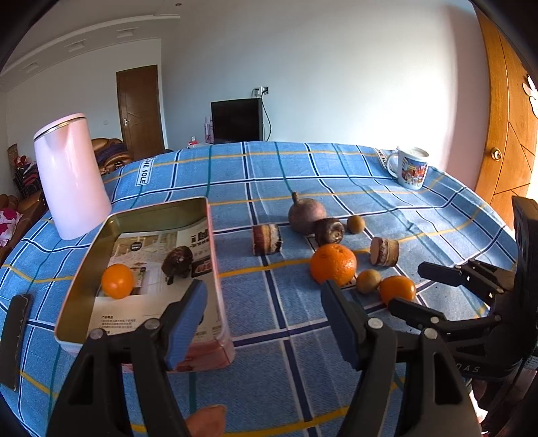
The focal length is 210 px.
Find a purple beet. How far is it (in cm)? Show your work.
Pixel: (305, 211)
Edge pixels: (298, 232), (311, 198)
Size in the image = √((311 − 298)² + (232 − 198)²) = 36 px
Actual size ≈ 4.6 cm
Distance from the camera = focal length × actual size / size in the image = 210 × 4.6 / 36 = 26.8 cm
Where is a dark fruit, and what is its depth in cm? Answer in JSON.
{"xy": [329, 231], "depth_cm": 22.9}
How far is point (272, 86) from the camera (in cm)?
143.1
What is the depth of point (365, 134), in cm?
109.8
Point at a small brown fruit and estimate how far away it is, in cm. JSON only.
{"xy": [369, 279], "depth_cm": 17.6}
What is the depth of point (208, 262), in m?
0.217
